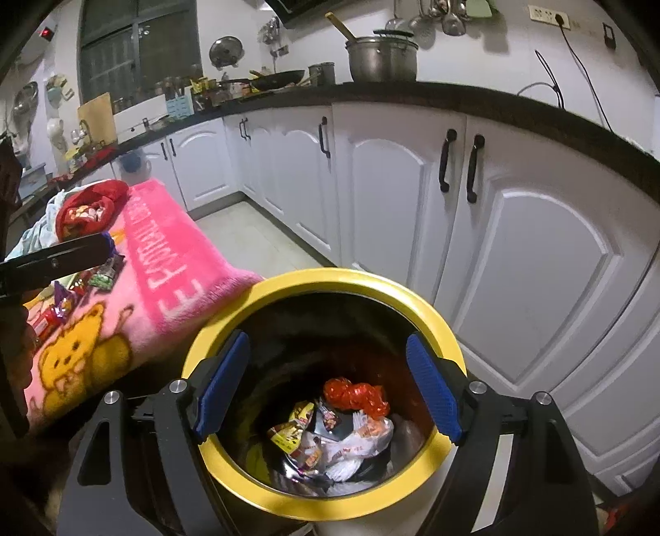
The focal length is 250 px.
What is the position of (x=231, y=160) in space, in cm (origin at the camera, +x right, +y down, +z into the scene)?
(-68.7, -78.3, 158.4)

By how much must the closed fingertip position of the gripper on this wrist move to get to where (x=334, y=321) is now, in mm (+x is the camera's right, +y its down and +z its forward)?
(8, 34, 212)

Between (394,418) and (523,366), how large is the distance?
0.346m

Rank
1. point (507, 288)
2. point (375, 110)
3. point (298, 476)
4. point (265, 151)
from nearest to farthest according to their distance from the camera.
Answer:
point (298, 476) < point (507, 288) < point (375, 110) < point (265, 151)

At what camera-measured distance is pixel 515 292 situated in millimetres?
389

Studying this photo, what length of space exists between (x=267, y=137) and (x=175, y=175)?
859mm

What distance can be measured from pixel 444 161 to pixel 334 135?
36.2 cm

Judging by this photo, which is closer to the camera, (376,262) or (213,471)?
(213,471)

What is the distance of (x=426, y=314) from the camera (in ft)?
0.827

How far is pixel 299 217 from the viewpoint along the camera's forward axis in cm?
108.7

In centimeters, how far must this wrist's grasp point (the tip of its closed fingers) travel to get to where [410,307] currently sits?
16.2

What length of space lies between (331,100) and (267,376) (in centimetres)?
65.7

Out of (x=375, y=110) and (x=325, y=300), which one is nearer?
(x=325, y=300)

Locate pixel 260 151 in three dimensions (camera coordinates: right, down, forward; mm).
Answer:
(-334, -592, 1133)

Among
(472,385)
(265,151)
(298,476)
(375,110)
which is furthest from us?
(265,151)

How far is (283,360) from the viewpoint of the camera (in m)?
0.368

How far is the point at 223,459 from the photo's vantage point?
14.9 cm

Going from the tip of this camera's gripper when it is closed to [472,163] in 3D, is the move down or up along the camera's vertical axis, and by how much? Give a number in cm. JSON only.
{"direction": "up", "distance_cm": 21.4}

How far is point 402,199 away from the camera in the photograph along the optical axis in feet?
1.811

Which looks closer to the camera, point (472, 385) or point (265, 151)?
point (472, 385)

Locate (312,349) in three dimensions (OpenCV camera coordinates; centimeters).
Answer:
(-2.5, 12.1, 37.8)

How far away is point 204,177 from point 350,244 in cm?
130.7

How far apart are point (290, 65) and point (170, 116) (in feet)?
3.365

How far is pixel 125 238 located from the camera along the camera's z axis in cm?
36.5

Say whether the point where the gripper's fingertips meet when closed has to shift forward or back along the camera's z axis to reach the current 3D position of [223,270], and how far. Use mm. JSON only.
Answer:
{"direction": "forward", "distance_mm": 143}

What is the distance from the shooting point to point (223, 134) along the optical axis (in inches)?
57.24

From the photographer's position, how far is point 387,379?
353 mm
